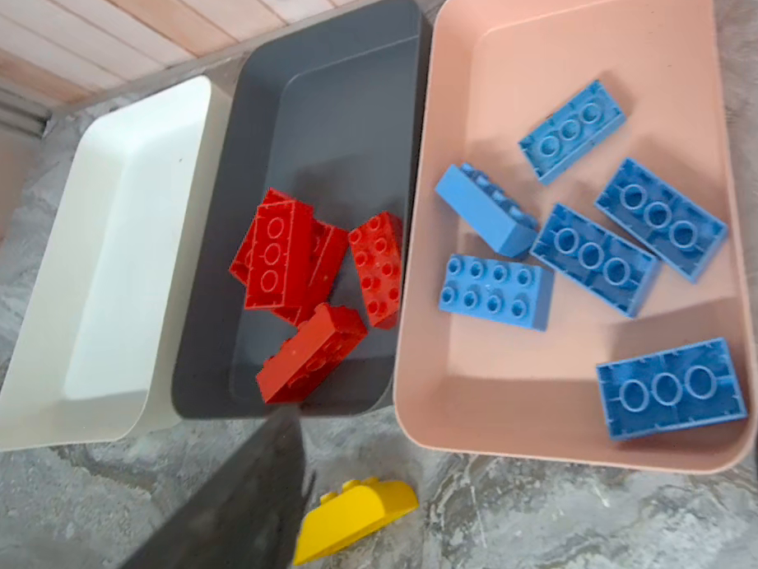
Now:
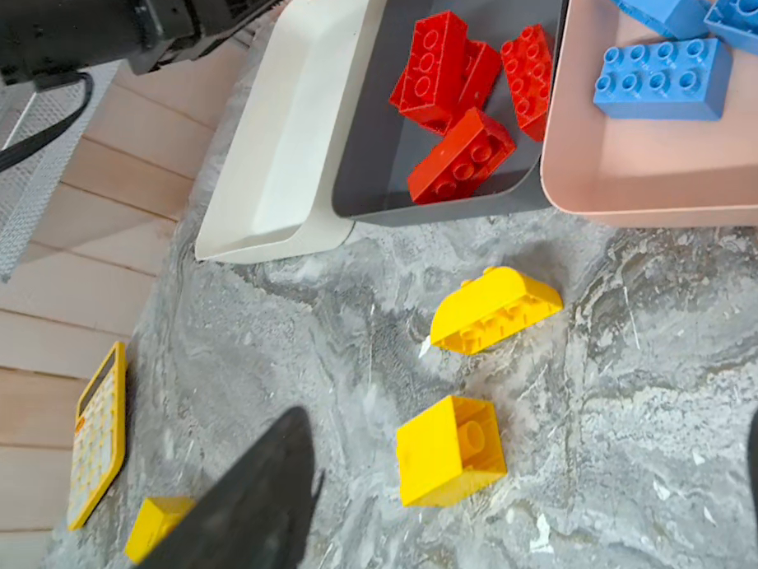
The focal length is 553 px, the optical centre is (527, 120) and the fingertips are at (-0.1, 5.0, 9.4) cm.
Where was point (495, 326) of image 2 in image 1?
[356, 536]
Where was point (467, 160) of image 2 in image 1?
[320, 354]
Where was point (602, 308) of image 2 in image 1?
[453, 507]
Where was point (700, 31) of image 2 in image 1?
[528, 258]
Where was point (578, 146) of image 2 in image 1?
[427, 356]
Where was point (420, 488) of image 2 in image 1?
out of view
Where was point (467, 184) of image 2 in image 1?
[320, 372]
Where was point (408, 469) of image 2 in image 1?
out of view
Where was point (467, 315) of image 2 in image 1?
[331, 536]
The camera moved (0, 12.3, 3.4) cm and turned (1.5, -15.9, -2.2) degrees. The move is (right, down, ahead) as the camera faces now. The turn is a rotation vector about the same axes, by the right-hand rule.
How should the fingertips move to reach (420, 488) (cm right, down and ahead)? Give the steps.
In image 1: out of view, so can't triangulate
Depth ≈ 24.9 cm
Right of the camera ≈ -4.8 cm
Down from the camera ≈ 15.6 cm
From the fingertips = (right, down, depth) - fingertips = (-4.8, 15.6, 24.9) - (-0.1, 5.0, 9.4) = (-4.7, 10.6, 15.5) cm
Between the fingers? no
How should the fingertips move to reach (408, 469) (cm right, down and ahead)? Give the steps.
In image 1: out of view, so can't triangulate
Depth ≈ 25.7 cm
Right of the camera ≈ -5.5 cm
Down from the camera ≈ 15.2 cm
From the fingertips = (right, down, depth) - fingertips = (-5.5, 15.2, 25.7) - (-0.1, 5.0, 9.4) = (-5.4, 10.2, 16.3) cm
Between the fingers? no
